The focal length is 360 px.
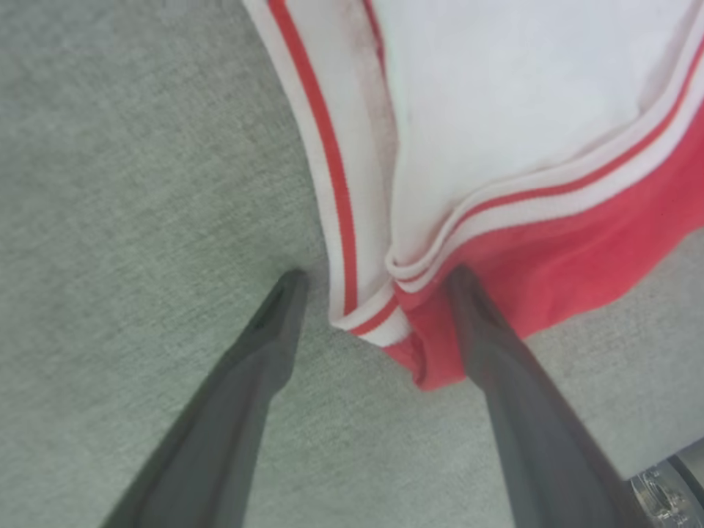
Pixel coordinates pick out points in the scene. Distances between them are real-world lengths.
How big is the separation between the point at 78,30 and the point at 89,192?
36mm

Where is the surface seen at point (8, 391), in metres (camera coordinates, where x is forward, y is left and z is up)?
(0.114, 0.102, -0.038)

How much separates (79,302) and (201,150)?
5.4cm

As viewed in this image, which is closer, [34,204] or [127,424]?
[34,204]

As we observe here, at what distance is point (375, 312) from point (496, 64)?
0.229 ft

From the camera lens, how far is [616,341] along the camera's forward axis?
0.376 ft

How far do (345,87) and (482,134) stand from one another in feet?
0.12

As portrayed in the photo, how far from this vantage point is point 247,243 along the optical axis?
0.316 ft

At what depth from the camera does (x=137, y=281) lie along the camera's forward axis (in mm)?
100

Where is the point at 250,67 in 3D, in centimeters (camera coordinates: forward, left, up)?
(8.1, 2.3, 4.4)

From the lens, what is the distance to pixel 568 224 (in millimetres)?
93

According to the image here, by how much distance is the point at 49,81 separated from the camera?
83 mm

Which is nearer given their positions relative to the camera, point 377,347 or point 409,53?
point 409,53

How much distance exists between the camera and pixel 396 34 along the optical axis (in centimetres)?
7.6

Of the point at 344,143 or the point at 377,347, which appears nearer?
the point at 344,143

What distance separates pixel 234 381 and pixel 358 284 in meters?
0.04

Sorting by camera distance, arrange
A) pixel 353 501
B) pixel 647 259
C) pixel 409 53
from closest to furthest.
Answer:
pixel 409 53 < pixel 647 259 < pixel 353 501

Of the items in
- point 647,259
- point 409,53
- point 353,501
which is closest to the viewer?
point 409,53

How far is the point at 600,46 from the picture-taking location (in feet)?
0.25

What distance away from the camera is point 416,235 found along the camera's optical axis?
3.64 inches

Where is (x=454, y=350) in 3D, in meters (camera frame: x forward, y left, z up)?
(0.107, -0.031, -0.026)

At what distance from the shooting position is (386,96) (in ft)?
0.27

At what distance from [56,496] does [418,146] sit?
0.17 meters
